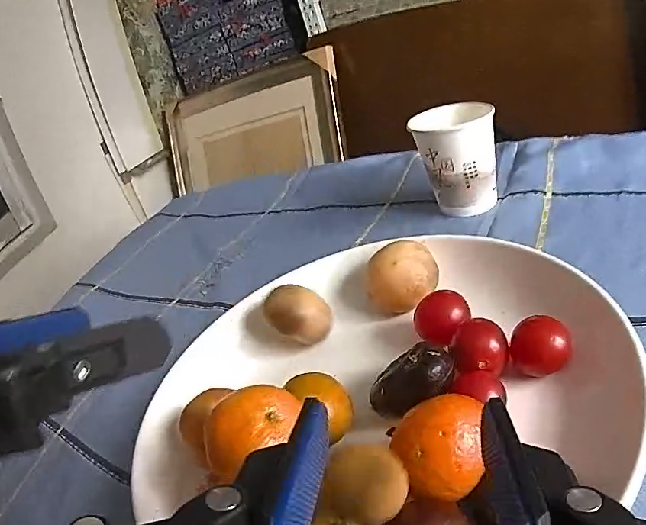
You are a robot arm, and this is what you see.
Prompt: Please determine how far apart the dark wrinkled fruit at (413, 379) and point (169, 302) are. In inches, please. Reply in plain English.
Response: Just about 11.9 inches.

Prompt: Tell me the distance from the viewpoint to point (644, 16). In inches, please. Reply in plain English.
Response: Close to 31.1 inches.

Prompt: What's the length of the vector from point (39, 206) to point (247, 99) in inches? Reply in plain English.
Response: I'd say 28.4 inches.

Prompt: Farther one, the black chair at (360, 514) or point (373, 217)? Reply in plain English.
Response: This image doesn't seem to have a black chair in it.

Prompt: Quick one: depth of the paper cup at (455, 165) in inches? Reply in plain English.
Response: 14.2 inches.

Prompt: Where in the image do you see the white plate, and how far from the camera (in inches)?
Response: (602, 421), 6.4 inches

